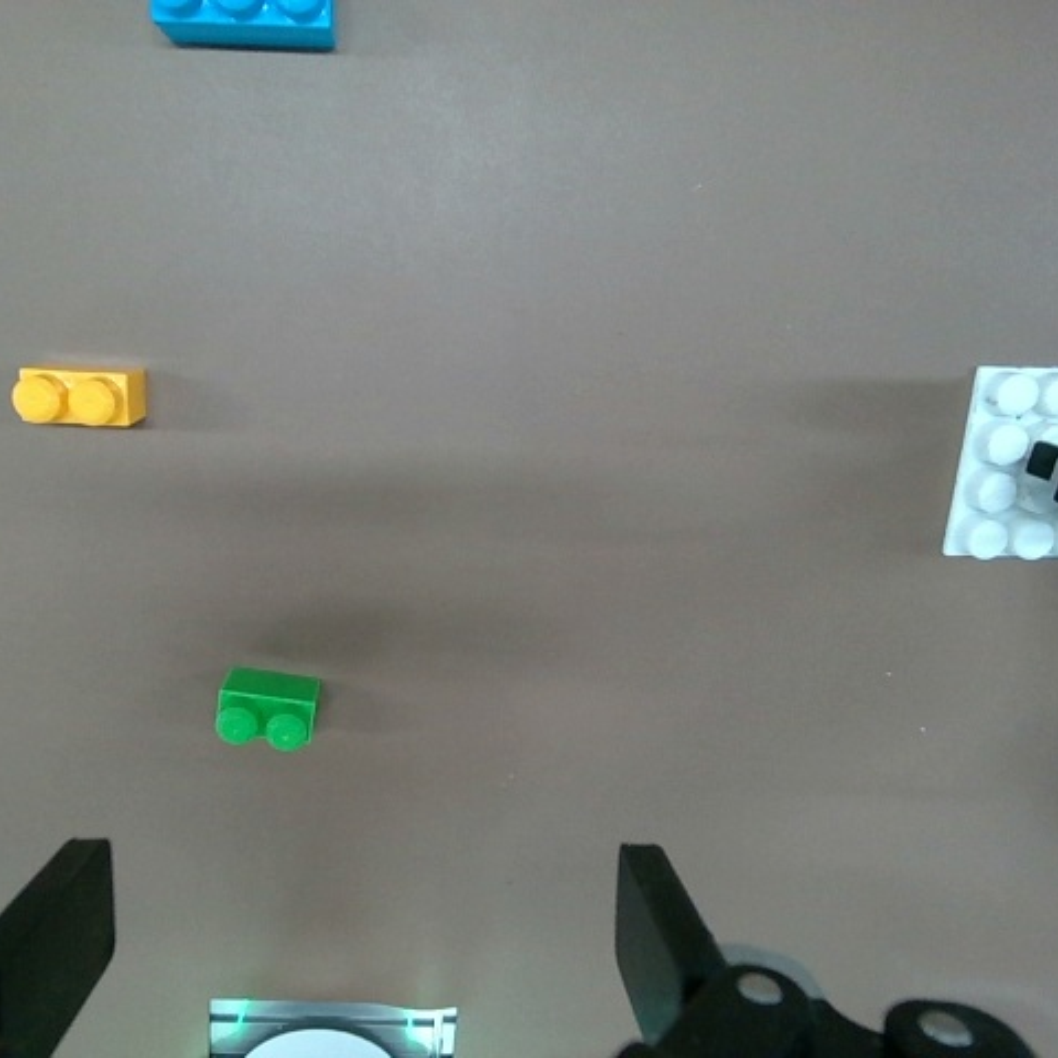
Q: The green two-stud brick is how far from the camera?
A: Depth: 54.9 centimeters.
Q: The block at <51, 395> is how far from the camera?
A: Depth: 48.3 centimeters.
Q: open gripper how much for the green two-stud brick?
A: 4.2 centimeters or so.
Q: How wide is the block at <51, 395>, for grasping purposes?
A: roughly 3.3 centimeters
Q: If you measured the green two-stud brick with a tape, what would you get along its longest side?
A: It's about 6.1 centimeters long.
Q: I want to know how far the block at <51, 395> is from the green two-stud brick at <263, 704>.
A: Best guess: 22.7 centimeters.
